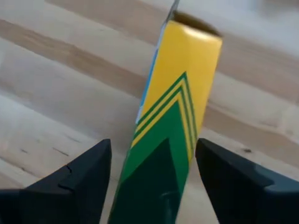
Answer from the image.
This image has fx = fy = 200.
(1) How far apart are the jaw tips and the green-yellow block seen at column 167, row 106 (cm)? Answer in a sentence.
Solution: The Euclidean distance from the gripper fingertips to the green-yellow block seen at column 167, row 106 is 3.0 cm.
